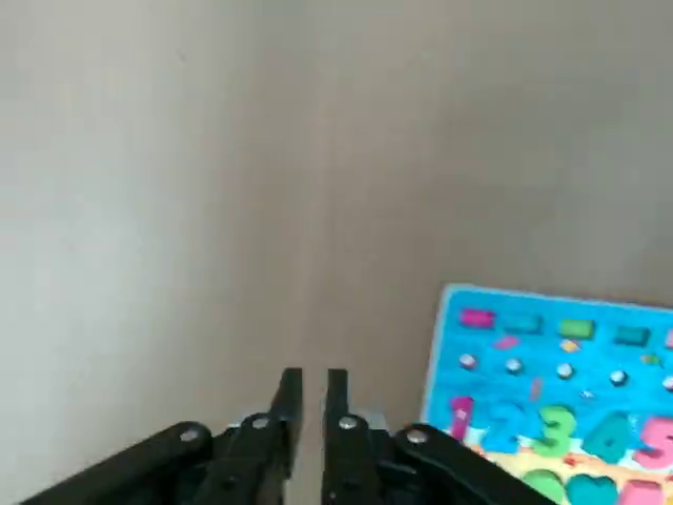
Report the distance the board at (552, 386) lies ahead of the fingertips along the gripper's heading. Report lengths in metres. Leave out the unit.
0.13
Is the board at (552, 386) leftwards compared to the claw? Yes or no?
no
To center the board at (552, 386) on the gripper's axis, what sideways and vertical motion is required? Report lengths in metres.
0.16 to the right and 0.06 down
